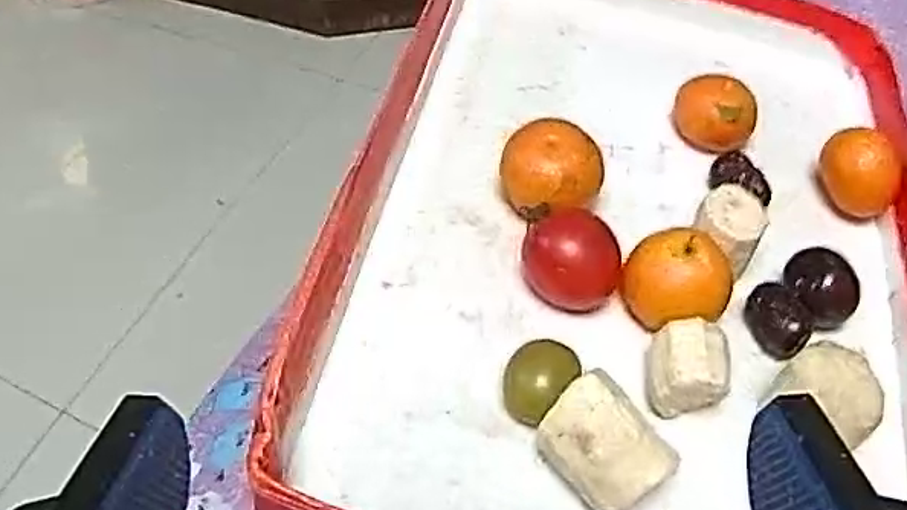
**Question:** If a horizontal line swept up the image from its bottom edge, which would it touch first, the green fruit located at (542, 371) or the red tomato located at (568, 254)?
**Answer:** the green fruit

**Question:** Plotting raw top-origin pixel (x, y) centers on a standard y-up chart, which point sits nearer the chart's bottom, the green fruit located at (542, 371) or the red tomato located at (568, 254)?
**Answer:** the red tomato

